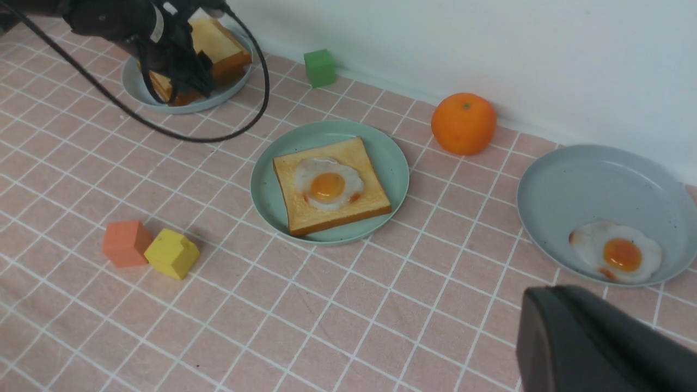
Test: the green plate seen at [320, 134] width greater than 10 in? No
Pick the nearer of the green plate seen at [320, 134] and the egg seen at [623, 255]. The egg
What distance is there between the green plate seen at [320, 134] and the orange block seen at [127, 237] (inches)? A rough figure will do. Approx. 10 in
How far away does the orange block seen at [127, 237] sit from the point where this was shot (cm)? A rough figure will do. Approx. 53 cm
